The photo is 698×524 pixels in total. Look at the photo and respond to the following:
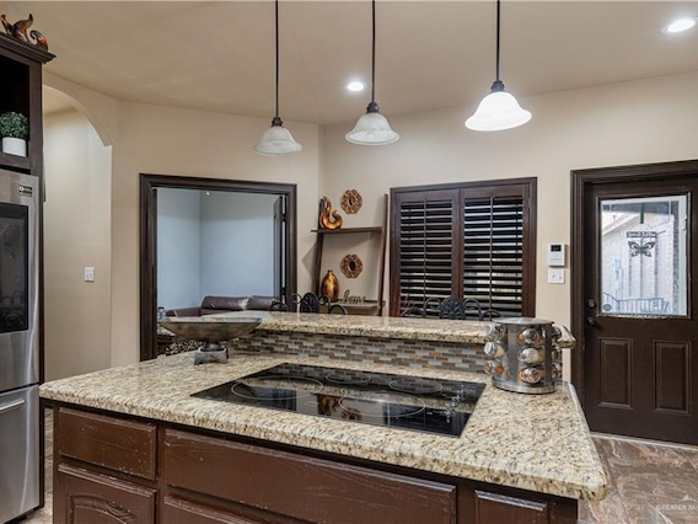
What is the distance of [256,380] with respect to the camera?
1.54m

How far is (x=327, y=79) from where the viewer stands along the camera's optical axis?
3.37 meters

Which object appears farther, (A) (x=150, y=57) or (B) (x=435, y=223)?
(B) (x=435, y=223)

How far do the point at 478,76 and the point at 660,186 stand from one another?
5.24 feet

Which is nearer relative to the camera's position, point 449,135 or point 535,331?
point 535,331

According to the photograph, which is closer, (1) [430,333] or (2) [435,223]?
(1) [430,333]

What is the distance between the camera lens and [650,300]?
3520mm

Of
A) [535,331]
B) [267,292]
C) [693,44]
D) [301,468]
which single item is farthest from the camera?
[267,292]

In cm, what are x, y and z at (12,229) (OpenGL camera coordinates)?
(-168, 16, -221)

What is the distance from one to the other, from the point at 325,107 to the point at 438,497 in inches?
141

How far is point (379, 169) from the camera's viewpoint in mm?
4302

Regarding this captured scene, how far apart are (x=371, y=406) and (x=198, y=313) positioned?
552 cm

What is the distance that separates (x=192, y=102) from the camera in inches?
151

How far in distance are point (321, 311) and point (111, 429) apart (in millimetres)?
3257

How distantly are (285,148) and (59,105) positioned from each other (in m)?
2.87

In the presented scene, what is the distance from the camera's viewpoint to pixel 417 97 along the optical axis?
3792 mm

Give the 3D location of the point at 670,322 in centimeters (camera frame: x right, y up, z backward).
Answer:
(238, -45, -346)

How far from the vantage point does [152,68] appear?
3.16 metres

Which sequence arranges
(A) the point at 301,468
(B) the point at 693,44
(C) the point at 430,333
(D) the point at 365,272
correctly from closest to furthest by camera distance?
(A) the point at 301,468 → (C) the point at 430,333 → (B) the point at 693,44 → (D) the point at 365,272

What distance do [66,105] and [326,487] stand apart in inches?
171

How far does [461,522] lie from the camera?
0.94 meters

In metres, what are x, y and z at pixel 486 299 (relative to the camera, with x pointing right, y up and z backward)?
(1.15, -0.32, -3.87)

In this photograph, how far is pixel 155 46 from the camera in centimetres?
284
